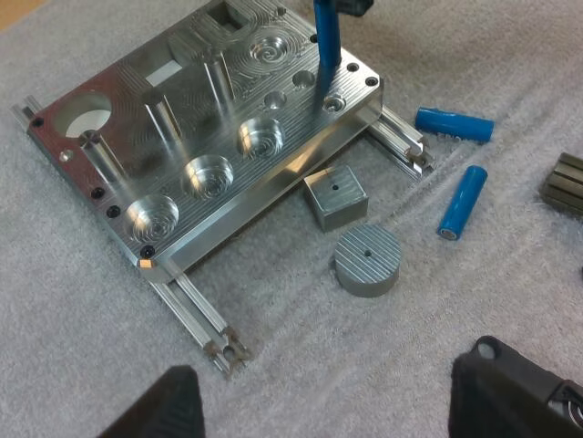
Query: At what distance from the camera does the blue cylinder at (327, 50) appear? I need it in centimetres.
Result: 45
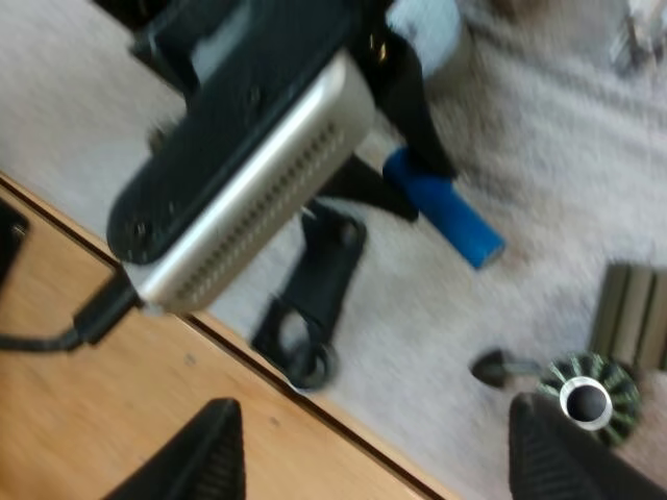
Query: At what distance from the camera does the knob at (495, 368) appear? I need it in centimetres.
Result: 30
